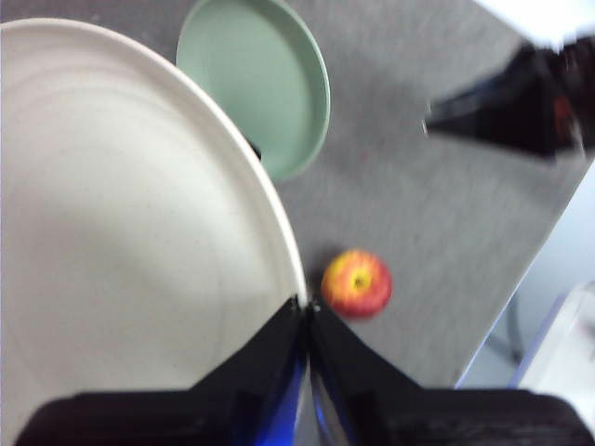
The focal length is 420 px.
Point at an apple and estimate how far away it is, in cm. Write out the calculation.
Pixel: (356, 279)
Opposite edges: (322, 283), (391, 283)
Size in the image = 391 − 322 = 69 px
True size ≈ 7.2 cm
Distance from the camera = focal length × true size / size in the image = 420 × 7.2 / 69 = 43.8 cm
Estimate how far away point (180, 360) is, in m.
0.17
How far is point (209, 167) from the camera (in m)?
0.16
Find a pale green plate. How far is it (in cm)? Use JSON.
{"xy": [251, 51], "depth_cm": 44.4}
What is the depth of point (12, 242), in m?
0.18
